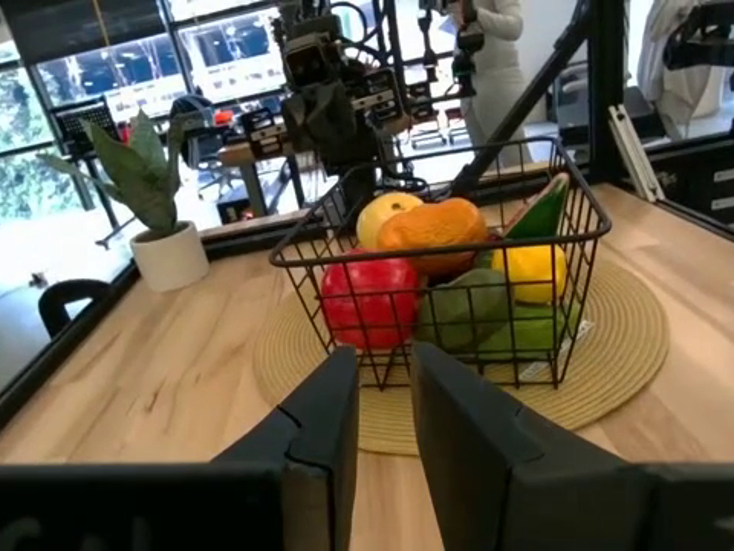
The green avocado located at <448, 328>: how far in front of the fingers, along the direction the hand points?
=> ~22.5 centimeters
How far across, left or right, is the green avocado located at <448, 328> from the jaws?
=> right by 6.9 centimeters
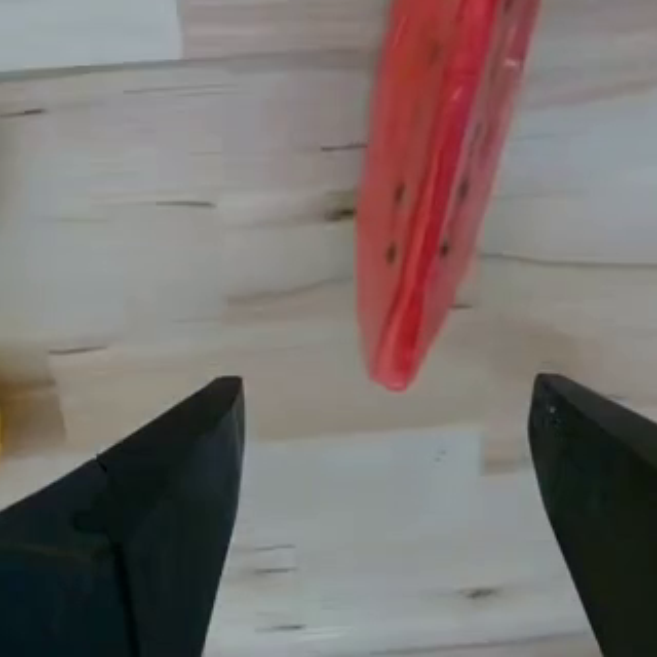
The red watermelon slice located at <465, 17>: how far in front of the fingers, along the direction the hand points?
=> ~5.8 centimeters
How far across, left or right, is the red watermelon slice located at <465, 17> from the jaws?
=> right by 1.9 centimeters
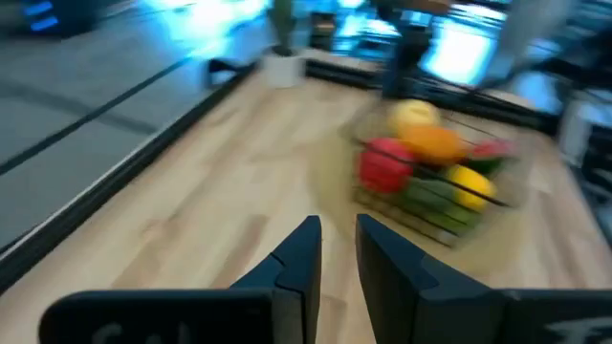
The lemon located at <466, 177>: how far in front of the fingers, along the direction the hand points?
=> ~31.4 centimeters
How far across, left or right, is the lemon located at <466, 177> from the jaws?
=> right by 21.2 centimeters
